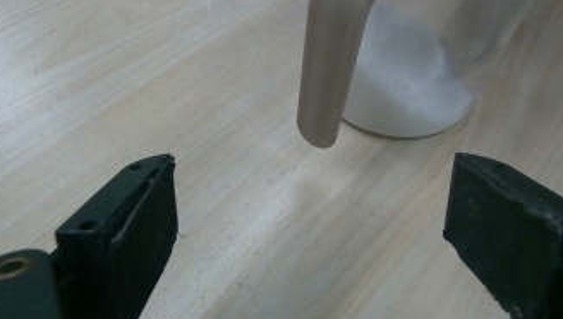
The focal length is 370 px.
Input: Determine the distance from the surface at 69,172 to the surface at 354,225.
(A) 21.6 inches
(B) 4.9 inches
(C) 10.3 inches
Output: (B) 4.9 inches
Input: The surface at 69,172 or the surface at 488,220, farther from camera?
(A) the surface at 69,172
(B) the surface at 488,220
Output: (A) the surface at 69,172
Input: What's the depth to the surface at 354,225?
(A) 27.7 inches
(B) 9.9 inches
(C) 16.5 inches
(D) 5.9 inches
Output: (D) 5.9 inches
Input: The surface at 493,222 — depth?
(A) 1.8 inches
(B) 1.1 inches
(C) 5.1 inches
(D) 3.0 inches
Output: (D) 3.0 inches
